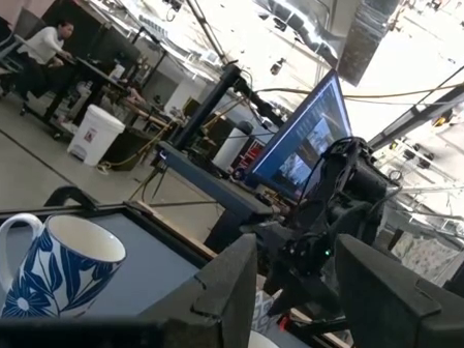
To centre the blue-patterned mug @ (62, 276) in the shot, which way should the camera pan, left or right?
left
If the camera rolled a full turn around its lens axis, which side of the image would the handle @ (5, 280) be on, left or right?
left
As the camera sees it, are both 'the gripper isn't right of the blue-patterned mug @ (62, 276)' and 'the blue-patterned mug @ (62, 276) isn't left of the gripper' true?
no
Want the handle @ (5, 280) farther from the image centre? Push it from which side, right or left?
right
